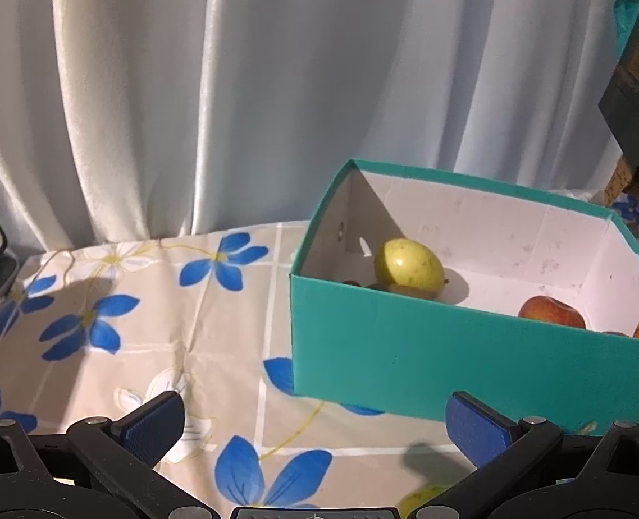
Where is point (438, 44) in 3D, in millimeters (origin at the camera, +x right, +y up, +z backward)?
(141, 259, -439)

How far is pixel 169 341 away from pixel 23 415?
0.15 metres

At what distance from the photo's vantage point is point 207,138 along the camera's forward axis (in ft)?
1.36

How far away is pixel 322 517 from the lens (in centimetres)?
5.8

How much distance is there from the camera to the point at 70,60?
31.7cm

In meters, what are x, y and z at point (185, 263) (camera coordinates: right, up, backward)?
(-0.144, -0.004, -0.436)

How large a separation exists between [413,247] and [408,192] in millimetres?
73

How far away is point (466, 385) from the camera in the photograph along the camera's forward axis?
254 millimetres

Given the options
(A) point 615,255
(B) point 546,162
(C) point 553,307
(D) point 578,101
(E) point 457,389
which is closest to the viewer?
(E) point 457,389

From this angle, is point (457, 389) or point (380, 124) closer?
point (457, 389)

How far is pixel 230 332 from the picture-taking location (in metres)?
0.35

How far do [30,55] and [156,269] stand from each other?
0.29 metres

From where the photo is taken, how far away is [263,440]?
0.878 ft

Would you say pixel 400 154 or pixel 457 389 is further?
pixel 400 154

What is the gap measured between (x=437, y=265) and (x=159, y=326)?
0.836 feet

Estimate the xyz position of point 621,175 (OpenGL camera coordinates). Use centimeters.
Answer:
(38.8, 11.6, -43.0)

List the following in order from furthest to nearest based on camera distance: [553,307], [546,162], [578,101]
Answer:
[546,162]
[578,101]
[553,307]

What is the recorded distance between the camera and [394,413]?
289 millimetres

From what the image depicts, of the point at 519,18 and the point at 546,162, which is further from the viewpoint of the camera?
the point at 546,162

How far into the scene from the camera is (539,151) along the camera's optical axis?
1.812 ft

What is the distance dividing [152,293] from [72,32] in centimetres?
27.5

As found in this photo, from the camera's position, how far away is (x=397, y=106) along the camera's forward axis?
0.48 meters

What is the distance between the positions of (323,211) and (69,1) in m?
0.31
